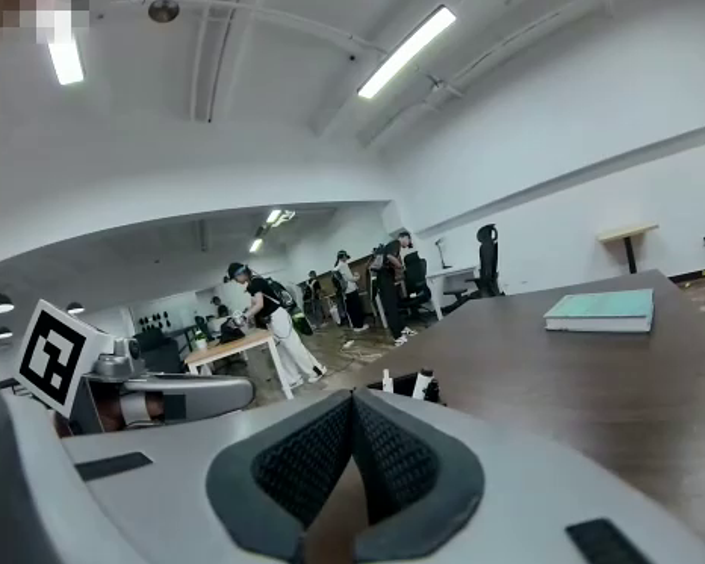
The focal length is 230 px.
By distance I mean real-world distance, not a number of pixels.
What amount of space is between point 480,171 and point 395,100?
1.548 meters

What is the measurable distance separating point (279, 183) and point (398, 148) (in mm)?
2131

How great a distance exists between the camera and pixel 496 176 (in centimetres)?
242.2

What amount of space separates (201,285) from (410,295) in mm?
4856

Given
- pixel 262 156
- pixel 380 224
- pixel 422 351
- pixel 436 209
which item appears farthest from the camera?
pixel 380 224

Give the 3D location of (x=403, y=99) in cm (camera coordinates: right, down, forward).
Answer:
(69.8, -251.5, 258.5)

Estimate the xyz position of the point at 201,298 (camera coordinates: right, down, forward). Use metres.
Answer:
(-3.672, 0.426, 5.002)

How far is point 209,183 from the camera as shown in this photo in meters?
2.076

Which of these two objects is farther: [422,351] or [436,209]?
[436,209]

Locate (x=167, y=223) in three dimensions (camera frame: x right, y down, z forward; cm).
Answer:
(-193.4, -60.2, 195.8)

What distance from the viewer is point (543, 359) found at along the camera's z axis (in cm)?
35.3

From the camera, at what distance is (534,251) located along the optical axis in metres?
2.352

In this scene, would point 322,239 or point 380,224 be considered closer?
point 380,224

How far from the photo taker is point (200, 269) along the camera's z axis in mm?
5070

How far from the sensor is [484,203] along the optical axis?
2660 millimetres

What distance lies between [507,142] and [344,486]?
3316 mm

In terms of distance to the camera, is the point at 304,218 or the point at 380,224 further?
the point at 304,218

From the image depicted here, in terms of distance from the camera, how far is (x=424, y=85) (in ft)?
7.515

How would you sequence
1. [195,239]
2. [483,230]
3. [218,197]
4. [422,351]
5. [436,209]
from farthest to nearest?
[195,239] → [436,209] → [218,197] → [483,230] → [422,351]

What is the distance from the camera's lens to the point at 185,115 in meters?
1.933

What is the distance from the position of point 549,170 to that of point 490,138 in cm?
82.6

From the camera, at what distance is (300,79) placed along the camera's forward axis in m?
2.055

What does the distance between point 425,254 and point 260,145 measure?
2936 millimetres
